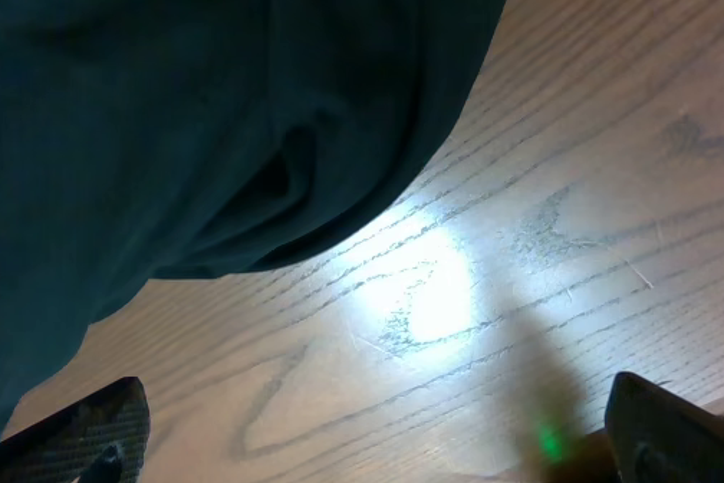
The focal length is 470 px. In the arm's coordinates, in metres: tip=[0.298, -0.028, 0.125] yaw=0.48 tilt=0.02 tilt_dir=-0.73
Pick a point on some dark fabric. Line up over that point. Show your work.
Dark fabric: pixel (181, 128)
Going straight down, the gripper lands at: (373, 195)
Gap right in the image ≈ -0.080 m
Gap up in the image ≈ 0.030 m
Image right, in the arm's axes = (cos(yaw), sin(yaw)) = (cos(0.48), sin(0.48)) = (0.887, 0.462)
Image up, in the arm's axes = (-sin(yaw), cos(yaw)) = (-0.462, 0.887)
Move = gap right * image right + gap up * image up = -0.080 * (0.887, 0.462) + 0.030 * (-0.462, 0.887) = (-0.085, -0.010) m
Goal = tip + move = (0.298, -0.028) + (-0.085, -0.010) = (0.213, -0.038) m
Distance to move = sqrt((-0.085)^2 + (-0.010)^2) = 0.086 m
Lined up before moving (within 0.02 m)? 0.086 >= 0.02, so no
